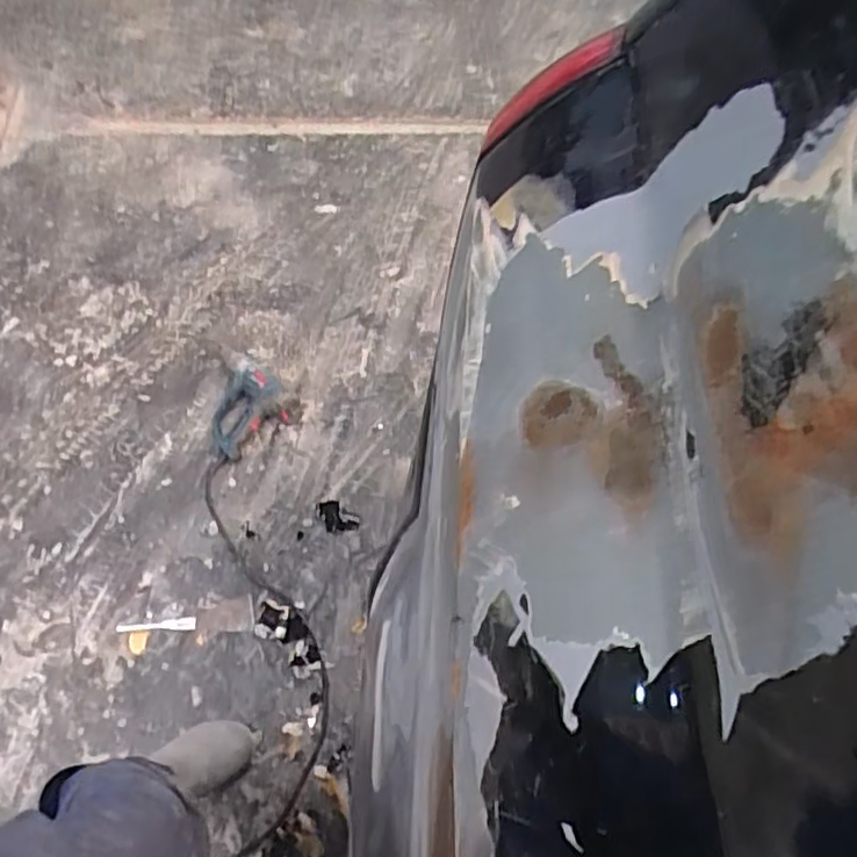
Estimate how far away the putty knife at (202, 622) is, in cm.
140.0
